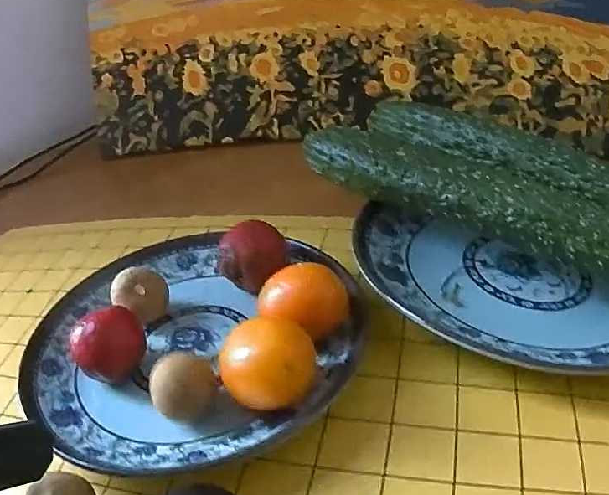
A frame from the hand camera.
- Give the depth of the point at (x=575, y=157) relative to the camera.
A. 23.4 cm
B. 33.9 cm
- A. 23.4 cm
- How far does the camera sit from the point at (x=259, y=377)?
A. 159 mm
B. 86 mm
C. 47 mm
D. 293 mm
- A. 159 mm
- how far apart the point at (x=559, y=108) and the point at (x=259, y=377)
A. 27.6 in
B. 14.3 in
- B. 14.3 in
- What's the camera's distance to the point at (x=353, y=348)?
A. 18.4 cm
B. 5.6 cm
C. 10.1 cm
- A. 18.4 cm
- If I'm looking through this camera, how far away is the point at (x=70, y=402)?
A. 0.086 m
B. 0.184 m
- B. 0.184 m
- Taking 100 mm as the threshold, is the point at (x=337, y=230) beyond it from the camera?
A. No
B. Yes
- B. Yes
